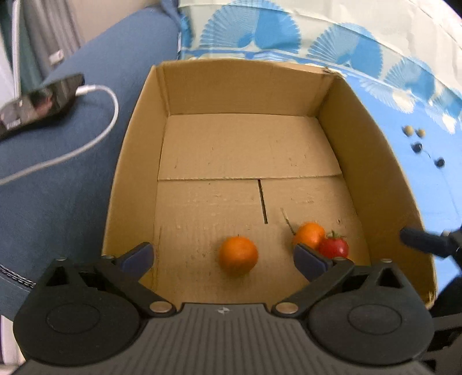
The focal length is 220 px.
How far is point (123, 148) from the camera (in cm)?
17.3
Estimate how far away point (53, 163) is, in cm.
13.7
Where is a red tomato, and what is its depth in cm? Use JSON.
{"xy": [334, 246], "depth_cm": 18.9}
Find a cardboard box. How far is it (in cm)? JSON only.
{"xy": [227, 143], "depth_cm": 31.3}
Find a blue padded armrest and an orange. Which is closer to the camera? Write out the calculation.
Blue padded armrest: at (53, 210), depth ≈ 14.0 cm
Orange: at (238, 257), depth ≈ 20.1 cm
Depths: 14.0 < 20.1
Answer: blue padded armrest
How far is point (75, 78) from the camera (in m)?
0.172
